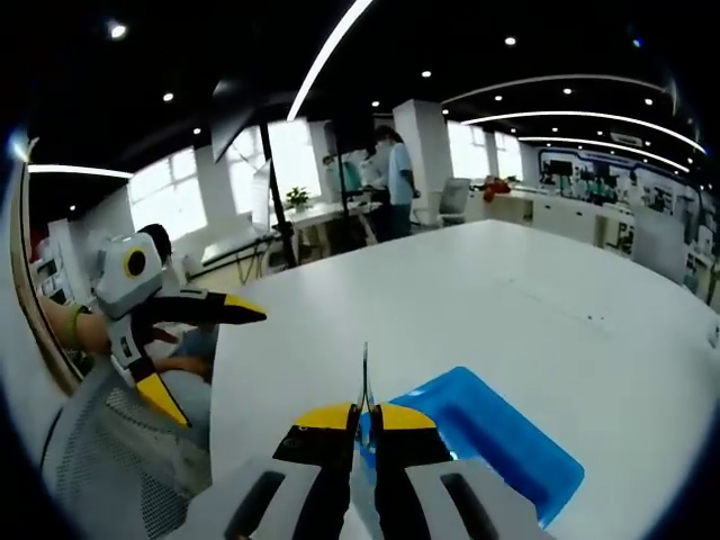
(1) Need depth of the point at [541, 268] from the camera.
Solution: Close to 47.9 centimetres.
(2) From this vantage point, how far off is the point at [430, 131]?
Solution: Its depth is about 299.3 centimetres.
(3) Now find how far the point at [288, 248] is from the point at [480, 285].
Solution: It comes to 73.1 centimetres.
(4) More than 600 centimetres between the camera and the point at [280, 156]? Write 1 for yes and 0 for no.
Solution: 0
